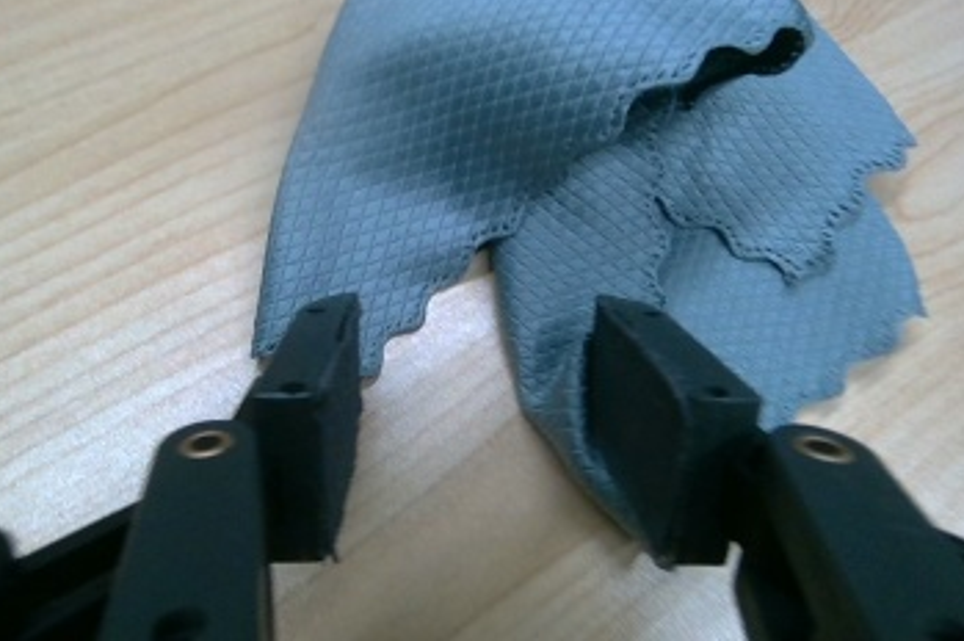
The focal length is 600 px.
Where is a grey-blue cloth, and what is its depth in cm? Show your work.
Position in the image: (504, 131)
Endpoints: (269, 252), (904, 252)
Apparent size = 904 − 269 = 635 px
Physical size ≈ 11.6 cm
Distance = focal length × physical size / apparent size = 600 × 11.6 / 635 = 11.0 cm
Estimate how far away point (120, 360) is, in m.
0.113
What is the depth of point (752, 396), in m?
0.067
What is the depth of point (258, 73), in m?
0.153
